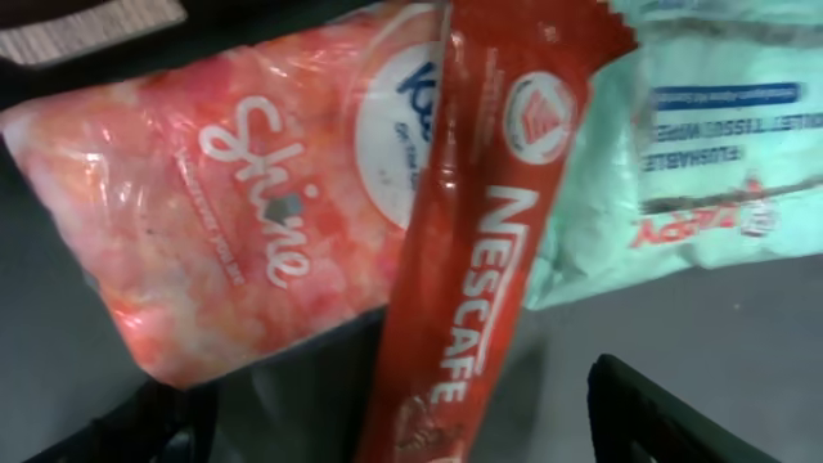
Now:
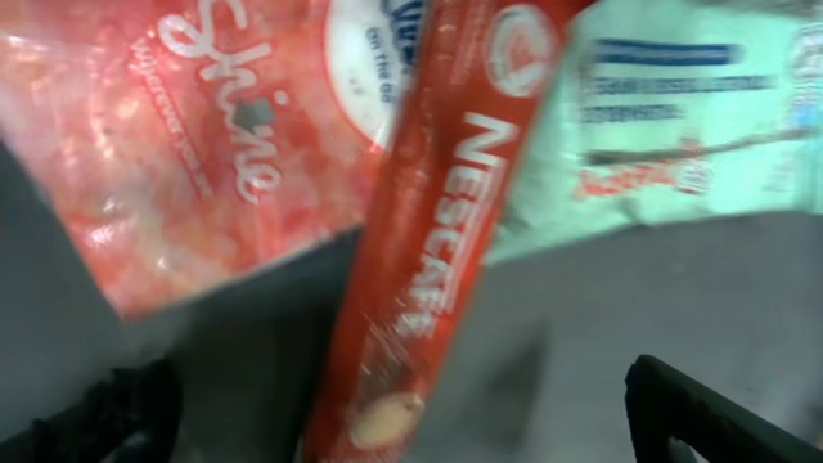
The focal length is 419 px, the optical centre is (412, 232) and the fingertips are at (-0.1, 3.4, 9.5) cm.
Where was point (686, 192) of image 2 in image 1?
[749, 235]
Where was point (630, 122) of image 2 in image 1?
[690, 167]
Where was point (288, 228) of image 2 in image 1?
[315, 311]
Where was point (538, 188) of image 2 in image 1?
[594, 237]
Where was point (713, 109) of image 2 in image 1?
[779, 149]
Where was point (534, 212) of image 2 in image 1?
[589, 261]
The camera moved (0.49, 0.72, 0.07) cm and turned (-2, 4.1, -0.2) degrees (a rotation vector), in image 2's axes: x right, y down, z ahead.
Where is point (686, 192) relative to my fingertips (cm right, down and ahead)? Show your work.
In image 1: (749, 235)
Lens distortion: small
With the camera's turn undone = (749, 235) rotated by (2, -4.1, 0.2) degrees = (702, 222)
Disparity in y = 222 - 192 = 30 px
Pixels from centre = 222 - 232 = -10 px
Depth = (focal length * move down - pixels from centre * move ahead) / disparity = (419 * 0.72 - (-10) * 0.07) / 30 = (301.68 - (-0.7)) / 30 = 302.38 / 30 = 10.1 cm
Right of the camera = (x - centre x) * depth / focal length = (686 - 412) * 10.1 / 419 = 6.6 cm
Down from the camera = (y - centre y) * depth / focal length = (192 - 232) * 10.1 / 419 = -1.0 cm
Offset = (right, down, depth) - fingertips = (6.6, -1.0, 10.1) - (-0.1, 3.4, 9.5) = (6.7, -4.4, 0.6) cm
Would the fingertips close on that exact spot? no
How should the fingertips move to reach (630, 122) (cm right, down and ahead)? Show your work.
In image 1: (690, 167)
Lens distortion: small
With the camera's turn undone = (690, 167) rotated by (2, -4.1, 0.2) degrees = (650, 156)
Disparity in y = 156 - 122 = 34 px
Pixels from centre = 156 - 232 = -76 px
Depth = (focal length * move down - pixels from centre * move ahead) / disparity = (419 * 0.72 - (-76) * 0.07) / 34 = (301.68 - (-5.32)) / 34 = 307 / 34 = 9.0 cm
Right of the camera = (x - centre x) * depth / focal length = (630 - 412) * 9.0 / 419 = 4.7 cm
Down from the camera = (y - centre y) * depth / focal length = (122 - 232) * 9.0 / 419 = -2.4 cm
Offset = (right, down, depth) - fingertips = (4.7, -2.4, 9.0) - (-0.1, 3.4, 9.5) = (4.8, -5.8, -0.5) cm
Would the fingertips close on that exact spot? no
